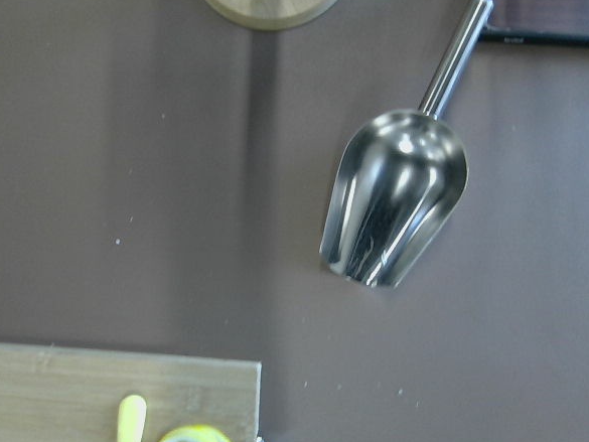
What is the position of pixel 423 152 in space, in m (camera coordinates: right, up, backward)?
(0.102, 0.054, -0.371)

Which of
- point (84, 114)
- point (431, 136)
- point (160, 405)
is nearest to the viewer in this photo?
point (431, 136)

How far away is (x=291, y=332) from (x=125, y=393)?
5.87 inches

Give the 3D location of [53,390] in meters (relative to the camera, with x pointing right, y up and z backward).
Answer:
(-0.205, -0.145, -0.395)

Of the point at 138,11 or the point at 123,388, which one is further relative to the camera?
the point at 138,11

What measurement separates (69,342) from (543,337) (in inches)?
16.16

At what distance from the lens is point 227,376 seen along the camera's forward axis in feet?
1.281

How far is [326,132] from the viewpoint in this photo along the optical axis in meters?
0.407

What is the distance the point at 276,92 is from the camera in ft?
1.346

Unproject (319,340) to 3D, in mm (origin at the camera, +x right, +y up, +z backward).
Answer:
(22, -104, -402)

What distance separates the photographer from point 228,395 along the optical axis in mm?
390

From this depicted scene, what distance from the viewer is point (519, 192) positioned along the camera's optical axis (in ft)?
1.304

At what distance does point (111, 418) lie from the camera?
1.287ft

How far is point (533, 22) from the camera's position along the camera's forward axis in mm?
399

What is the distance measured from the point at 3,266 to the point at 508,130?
46.0 centimetres

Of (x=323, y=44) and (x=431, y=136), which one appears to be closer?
(x=431, y=136)

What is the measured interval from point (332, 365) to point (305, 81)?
0.818ft

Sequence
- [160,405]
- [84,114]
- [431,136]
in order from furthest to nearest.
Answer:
[84,114]
[160,405]
[431,136]

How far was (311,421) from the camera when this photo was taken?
400 millimetres

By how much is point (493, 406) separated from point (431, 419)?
0.177 feet

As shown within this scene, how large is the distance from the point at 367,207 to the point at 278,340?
5.47 inches

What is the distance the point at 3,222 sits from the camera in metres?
0.418
